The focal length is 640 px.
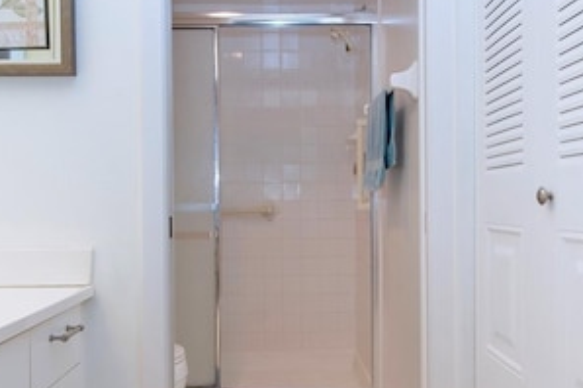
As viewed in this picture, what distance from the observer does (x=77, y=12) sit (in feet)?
5.62

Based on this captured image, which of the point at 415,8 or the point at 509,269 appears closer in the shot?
the point at 509,269

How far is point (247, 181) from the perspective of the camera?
3883mm

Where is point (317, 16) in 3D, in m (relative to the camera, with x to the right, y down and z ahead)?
(0.13, -0.90, 3.42)

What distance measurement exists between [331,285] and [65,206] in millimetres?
2421

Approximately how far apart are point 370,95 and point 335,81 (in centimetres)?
53

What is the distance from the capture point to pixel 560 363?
1106 mm

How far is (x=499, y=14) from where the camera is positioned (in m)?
1.49

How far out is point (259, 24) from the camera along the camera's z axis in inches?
133

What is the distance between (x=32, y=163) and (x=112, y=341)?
509 millimetres

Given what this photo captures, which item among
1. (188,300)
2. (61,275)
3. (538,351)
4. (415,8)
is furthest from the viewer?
(188,300)

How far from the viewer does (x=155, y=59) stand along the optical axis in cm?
169

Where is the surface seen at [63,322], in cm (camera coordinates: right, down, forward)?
(-53, 30, 147)

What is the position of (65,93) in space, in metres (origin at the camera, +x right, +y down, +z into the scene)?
(-0.59, -0.26, 1.69)

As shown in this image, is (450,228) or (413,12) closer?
(450,228)

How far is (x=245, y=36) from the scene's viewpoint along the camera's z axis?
3.87 m

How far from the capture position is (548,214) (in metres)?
1.19

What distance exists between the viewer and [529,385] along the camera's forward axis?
4.07 feet

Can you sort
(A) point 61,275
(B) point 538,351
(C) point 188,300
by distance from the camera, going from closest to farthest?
(B) point 538,351 → (A) point 61,275 → (C) point 188,300

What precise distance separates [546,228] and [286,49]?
2910mm

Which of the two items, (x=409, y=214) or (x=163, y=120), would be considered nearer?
(x=163, y=120)

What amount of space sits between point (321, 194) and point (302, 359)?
992 millimetres

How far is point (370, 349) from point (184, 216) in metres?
1.24
